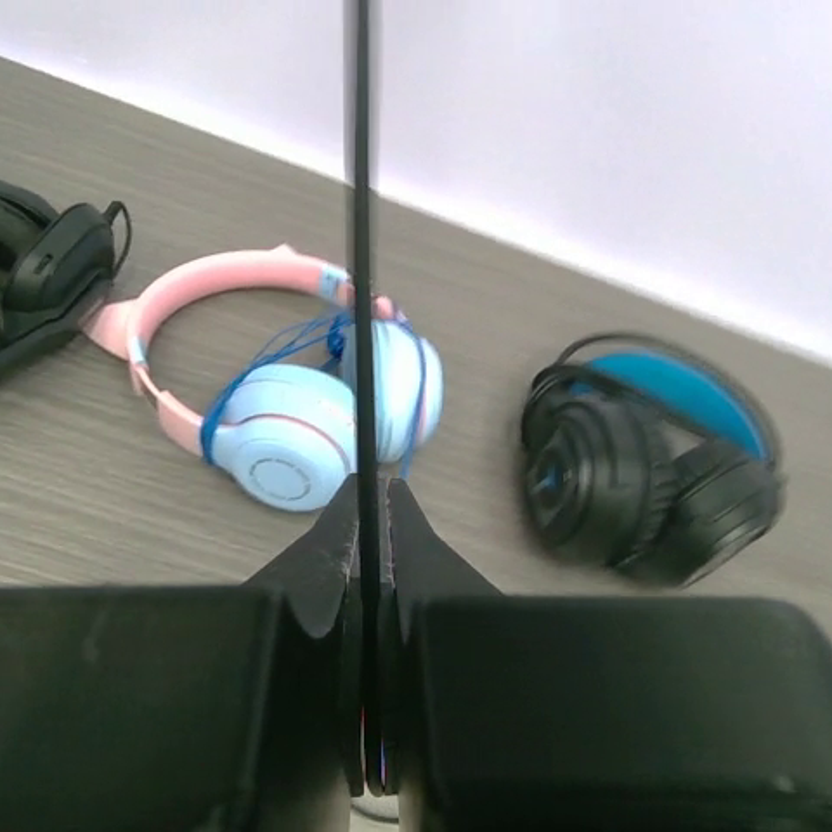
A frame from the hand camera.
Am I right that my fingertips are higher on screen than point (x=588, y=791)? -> Yes
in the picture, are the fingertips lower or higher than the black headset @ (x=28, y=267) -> Lower
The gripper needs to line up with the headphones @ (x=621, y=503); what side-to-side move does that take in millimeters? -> right: 129
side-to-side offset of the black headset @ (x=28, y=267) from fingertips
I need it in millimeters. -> left: 201
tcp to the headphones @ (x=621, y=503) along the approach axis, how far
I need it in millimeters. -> 117
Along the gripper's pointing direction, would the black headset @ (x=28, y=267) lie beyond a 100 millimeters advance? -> Yes
